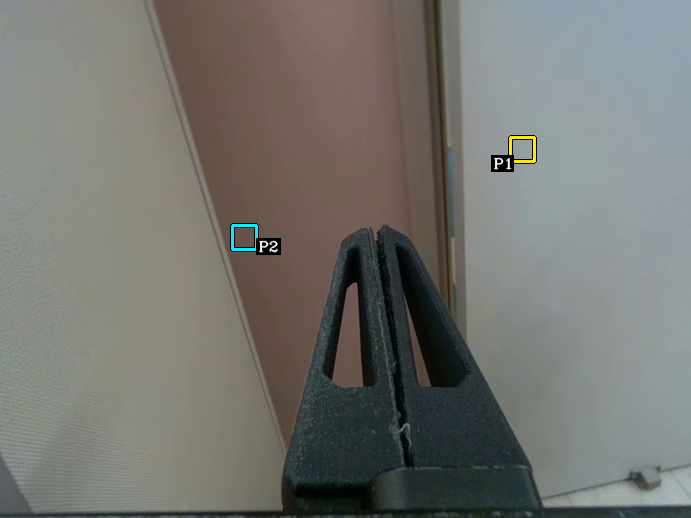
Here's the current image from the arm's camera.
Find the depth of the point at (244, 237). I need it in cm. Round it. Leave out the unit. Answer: 64
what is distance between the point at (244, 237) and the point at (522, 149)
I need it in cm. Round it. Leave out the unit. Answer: 37
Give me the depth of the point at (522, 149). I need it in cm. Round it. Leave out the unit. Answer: 54
